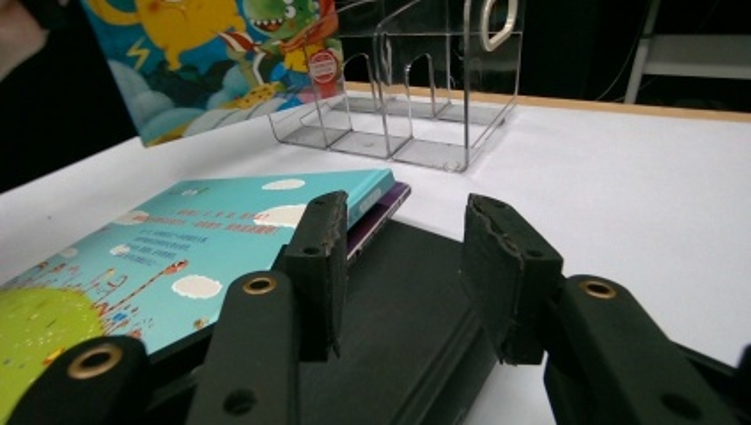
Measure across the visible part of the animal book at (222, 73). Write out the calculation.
Physical span ~ 22.2 cm
Edge pixels: (112, 73), (340, 73)
Span in the image = 340 - 112 = 228 px
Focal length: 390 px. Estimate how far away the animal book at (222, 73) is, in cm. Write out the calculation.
Depth = focal length * physical span / span in the image = 390 * 22.2 / 228 = 38.0 cm
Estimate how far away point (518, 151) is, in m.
0.357
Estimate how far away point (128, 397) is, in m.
0.053
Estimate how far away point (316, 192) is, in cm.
23.6
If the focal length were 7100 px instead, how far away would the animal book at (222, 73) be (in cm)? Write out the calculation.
Depth = focal length * physical span / span in the image = 7100 * 22.2 / 228 = 691.3 cm
